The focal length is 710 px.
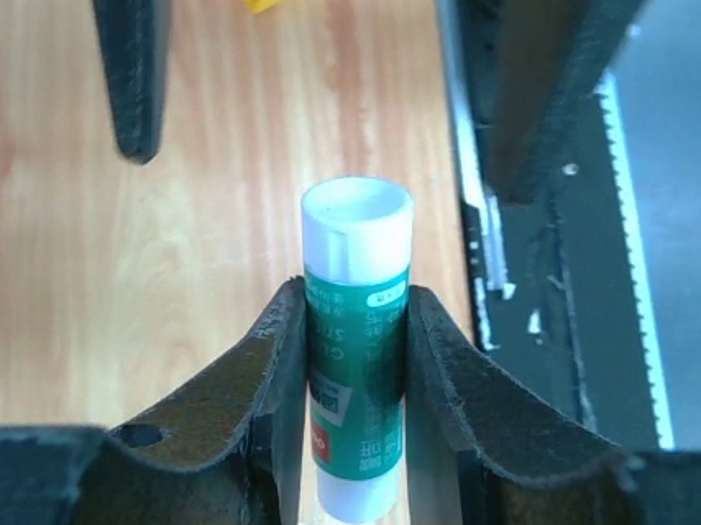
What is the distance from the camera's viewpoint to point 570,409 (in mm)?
436

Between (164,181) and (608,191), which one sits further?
(608,191)

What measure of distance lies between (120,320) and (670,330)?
1.137 ft

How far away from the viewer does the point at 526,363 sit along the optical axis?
43.1 cm

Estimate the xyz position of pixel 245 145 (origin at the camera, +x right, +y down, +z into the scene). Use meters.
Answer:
(-0.058, -0.065, 0.392)

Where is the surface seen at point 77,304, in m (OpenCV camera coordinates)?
(-0.133, 0.020, 0.351)

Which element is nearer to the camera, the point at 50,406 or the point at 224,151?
the point at 50,406

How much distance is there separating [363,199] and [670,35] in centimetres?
48.4

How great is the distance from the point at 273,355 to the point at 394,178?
325 millimetres

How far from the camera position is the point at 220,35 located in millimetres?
396

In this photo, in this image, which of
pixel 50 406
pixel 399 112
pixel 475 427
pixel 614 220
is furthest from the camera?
pixel 614 220

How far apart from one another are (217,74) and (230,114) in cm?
2.4

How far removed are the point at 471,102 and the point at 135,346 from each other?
24.9 cm

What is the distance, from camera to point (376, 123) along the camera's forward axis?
422 millimetres

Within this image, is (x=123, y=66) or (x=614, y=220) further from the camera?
(x=614, y=220)

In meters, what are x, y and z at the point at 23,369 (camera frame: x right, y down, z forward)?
(-0.153, 0.050, 0.339)

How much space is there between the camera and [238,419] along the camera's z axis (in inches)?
3.21

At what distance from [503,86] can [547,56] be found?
1.9cm

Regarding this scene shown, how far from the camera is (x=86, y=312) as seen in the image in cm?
35.2

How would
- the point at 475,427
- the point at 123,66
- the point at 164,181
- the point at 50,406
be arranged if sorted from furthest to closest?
1. the point at 164,181
2. the point at 50,406
3. the point at 123,66
4. the point at 475,427

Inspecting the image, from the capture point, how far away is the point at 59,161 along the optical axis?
358 mm

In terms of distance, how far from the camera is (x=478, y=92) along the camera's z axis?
44.4 cm

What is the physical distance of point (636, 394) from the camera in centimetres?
45.2
